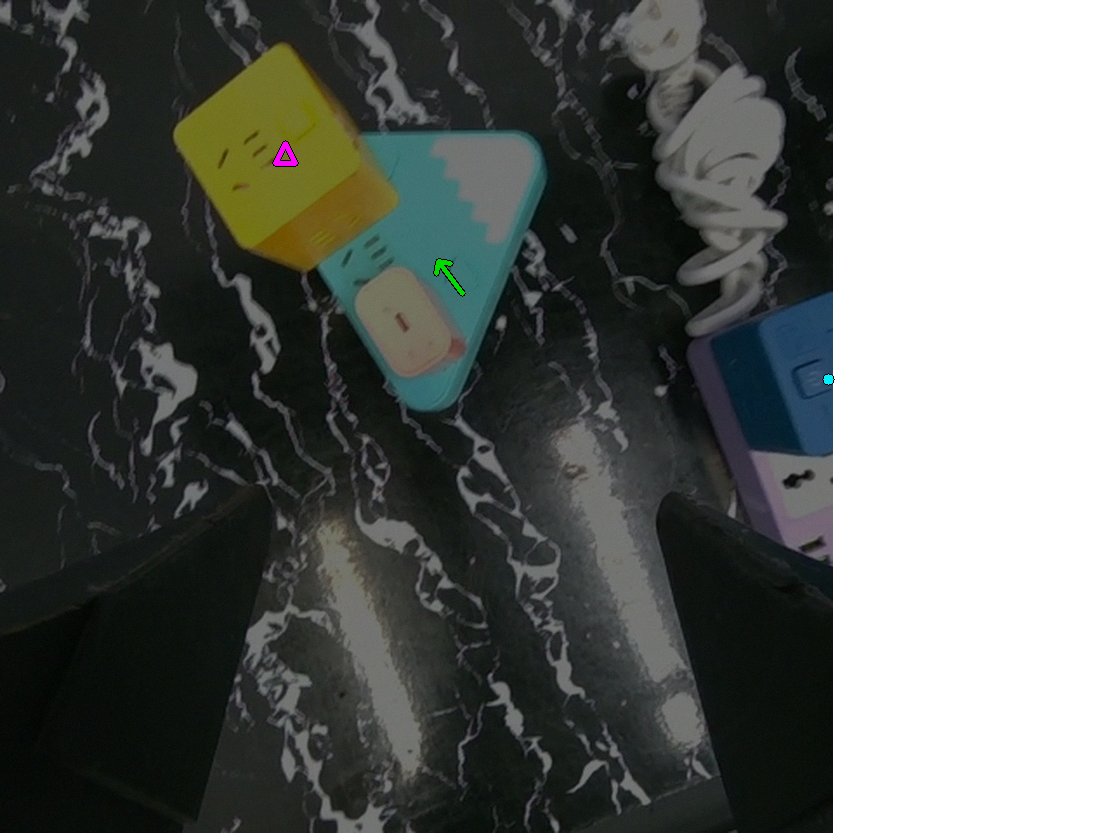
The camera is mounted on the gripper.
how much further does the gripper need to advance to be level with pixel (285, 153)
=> 16.6 cm
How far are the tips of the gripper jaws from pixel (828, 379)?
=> 18.0 cm
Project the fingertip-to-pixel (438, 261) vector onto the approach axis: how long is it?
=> 17.8 cm
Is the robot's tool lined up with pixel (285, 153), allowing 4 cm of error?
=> No
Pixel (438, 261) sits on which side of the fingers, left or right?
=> Left
